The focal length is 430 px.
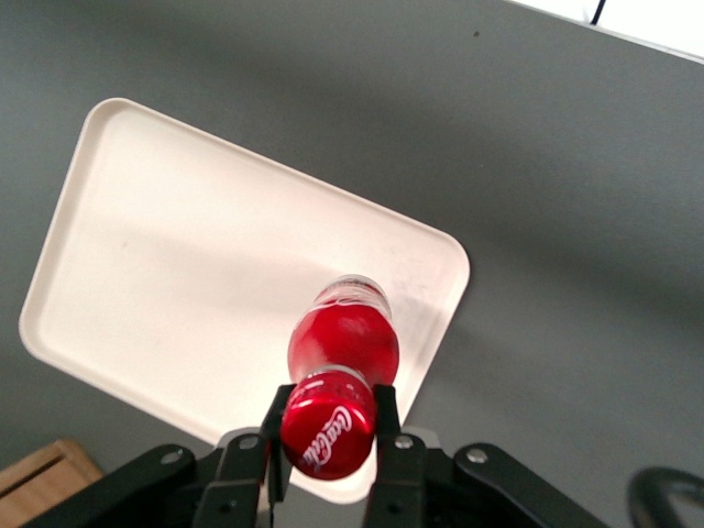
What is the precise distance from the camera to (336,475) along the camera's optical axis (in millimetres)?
123

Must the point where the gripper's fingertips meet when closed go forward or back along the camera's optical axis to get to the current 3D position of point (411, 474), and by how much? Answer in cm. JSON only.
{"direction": "back", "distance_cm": 6.0}

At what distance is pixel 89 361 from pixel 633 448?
515 millimetres

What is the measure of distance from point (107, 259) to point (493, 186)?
14.52 inches

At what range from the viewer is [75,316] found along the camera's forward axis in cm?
41.8

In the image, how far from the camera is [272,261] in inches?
15.38

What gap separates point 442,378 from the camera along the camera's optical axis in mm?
382

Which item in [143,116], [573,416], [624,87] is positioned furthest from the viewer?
[143,116]

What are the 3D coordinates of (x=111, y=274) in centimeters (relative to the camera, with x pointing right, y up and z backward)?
(-23.9, -1.0, -41.0)

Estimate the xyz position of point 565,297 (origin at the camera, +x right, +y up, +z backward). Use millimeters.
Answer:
(180, -29, -365)

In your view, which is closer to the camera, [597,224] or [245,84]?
[597,224]

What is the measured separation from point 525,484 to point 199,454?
1.316 feet

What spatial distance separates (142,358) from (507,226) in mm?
365

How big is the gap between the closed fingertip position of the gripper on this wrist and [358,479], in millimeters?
279

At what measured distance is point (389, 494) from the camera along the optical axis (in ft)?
0.27

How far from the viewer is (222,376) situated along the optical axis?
1.324ft

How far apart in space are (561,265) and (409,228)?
13.4cm

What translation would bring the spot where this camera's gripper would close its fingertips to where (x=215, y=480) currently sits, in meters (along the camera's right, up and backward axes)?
(-0.023, 0.004, 0.060)

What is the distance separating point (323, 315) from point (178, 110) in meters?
0.30

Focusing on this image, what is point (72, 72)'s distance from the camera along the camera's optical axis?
1.321 ft

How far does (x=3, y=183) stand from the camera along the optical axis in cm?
41.9

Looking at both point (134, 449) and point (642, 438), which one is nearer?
point (642, 438)

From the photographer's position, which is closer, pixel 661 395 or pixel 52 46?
pixel 661 395

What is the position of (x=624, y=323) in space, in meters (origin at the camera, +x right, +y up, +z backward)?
(0.229, -0.051, -0.361)

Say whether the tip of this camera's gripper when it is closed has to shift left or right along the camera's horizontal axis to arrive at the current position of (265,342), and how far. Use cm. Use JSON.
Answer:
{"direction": "left", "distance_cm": 7.6}

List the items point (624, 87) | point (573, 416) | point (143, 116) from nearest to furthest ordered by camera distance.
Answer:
point (624, 87) < point (573, 416) < point (143, 116)

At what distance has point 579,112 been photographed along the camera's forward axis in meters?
0.35
